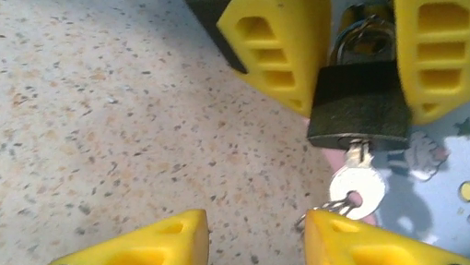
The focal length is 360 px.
If you spun the picture half a turn, which of the small dark padlock seen at (358, 103) or the key seen at (360, 187) would sit higher in the frame?
=> The key.
With the camera turning leftward, would whatever is at the centre of the current view leave the shot earlier or later than the key seen at (360, 187)?
=> Later.
If a scanner read this picture from top to bottom, which of the key seen at (360, 187) or the small dark padlock seen at (358, 103) would get scanned first?
=> The small dark padlock.
